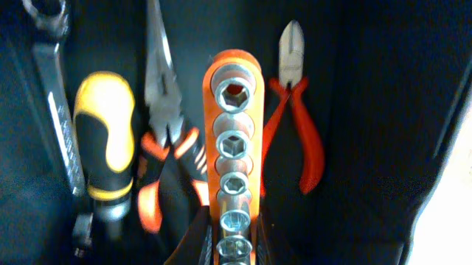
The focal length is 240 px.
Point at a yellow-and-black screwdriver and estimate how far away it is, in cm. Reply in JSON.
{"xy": [104, 107], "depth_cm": 11.4}
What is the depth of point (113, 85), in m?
0.116
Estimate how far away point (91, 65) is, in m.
0.127
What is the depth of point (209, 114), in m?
0.070
